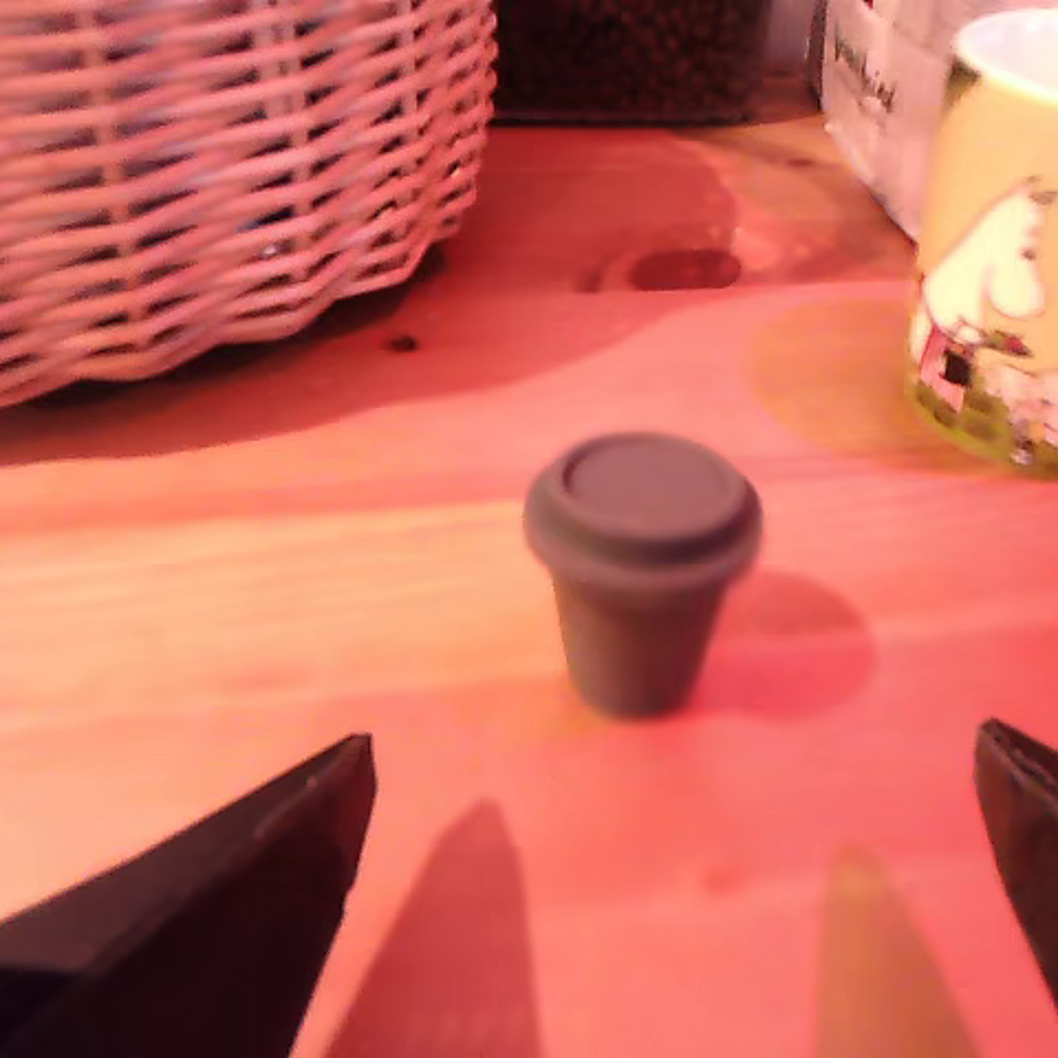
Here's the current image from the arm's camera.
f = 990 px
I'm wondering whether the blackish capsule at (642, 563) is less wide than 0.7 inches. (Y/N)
N
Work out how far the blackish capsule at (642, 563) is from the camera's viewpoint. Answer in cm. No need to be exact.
13
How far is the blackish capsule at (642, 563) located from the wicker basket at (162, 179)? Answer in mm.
129
